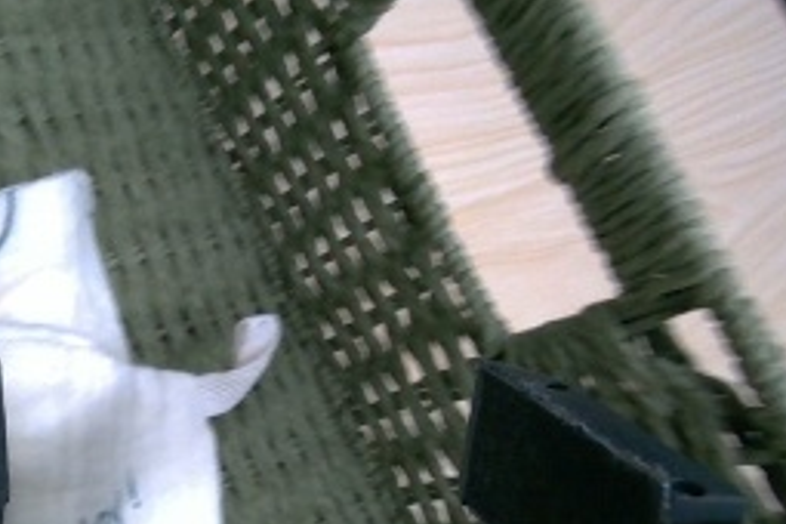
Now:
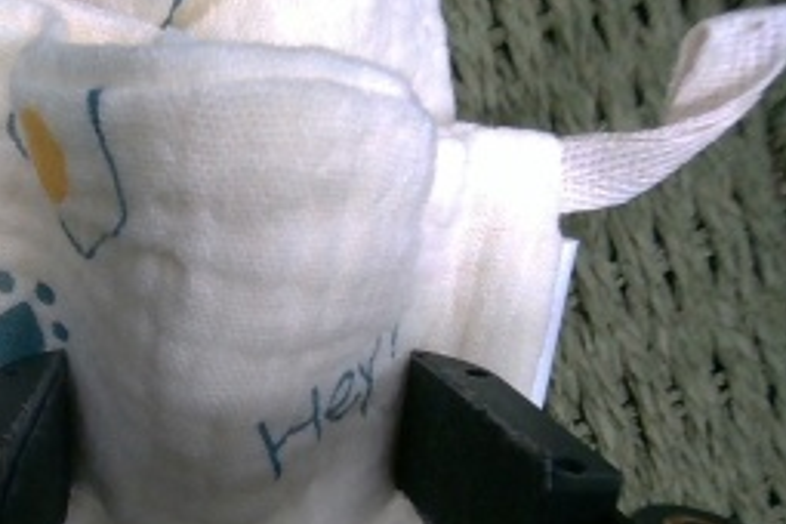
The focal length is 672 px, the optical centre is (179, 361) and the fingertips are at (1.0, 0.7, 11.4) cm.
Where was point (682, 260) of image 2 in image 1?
[285, 455]
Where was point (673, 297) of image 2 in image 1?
[285, 477]
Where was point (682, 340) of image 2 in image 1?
[296, 503]
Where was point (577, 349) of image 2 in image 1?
[236, 515]
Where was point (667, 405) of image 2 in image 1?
out of view
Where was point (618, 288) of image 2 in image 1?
[252, 474]
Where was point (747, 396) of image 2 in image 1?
out of view
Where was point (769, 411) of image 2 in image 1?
out of view
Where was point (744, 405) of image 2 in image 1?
out of view
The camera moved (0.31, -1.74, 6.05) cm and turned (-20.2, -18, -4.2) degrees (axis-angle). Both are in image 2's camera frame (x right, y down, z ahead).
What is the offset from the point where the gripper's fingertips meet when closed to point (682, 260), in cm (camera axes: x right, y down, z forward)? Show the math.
Match in image 1: (285, 455)
Lens distortion: small
Without the rotation = (285, 455) rotated by (20.2, 18, 4.2) degrees = (527, 228)
Disparity in x = 527 - 682 = -155 px
Pixels from centre = 527 - 179 = 348 px
Depth = (focal length * move right - pixels from centre * move ahead) / disparity = (672 * 0.31 - 348 * 6.05) / (-155) = (208.32 - 2105.4) / (-155) = -1897.08 / (-155) = 12.2 cm
Right of the camera = (x - centre x) * depth / focal length = (682 - 179) * 12.2 / 672 = 9.1 cm
Down from the camera = (y - centre y) * depth / focal length = (260 - 361) * 12.2 / 672 = -1.8 cm
Offset = (right, down, depth) - fingertips = (9.1, -1.8, 12.2) - (1.0, 0.7, 11.4) = (8.1, -2.5, 0.8) cm
If I closed now, would that point be between the fingertips? no
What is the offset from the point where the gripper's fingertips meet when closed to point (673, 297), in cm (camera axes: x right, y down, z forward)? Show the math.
Match in image 1: (285, 477)
Lens distortion: small
Without the rotation = (285, 477) rotated by (20.2, 18, 4.2) degrees = (522, 252)
Disparity in x = 522 - 673 = -151 px
Pixels from centre = 522 - 179 = 343 px
Depth = (focal length * move right - pixels from centre * move ahead) / disparity = (672 * 0.31 - 343 * 6.05) / (-151) = (208.32 - 2075.15) / (-151) = -1866.83 / (-151) = 12.4 cm
Right of the camera = (x - centre x) * depth / focal length = (673 - 179) * 12.4 / 672 = 9.1 cm
Down from the camera = (y - centre y) * depth / focal length = (297 - 361) * 12.4 / 672 = -1.2 cm
Offset = (right, down, depth) - fingertips = (9.1, -1.2, 12.4) - (1.0, 0.7, 11.4) = (8.1, -1.9, 1.0) cm
If I closed now, would that point be between the fingertips? no
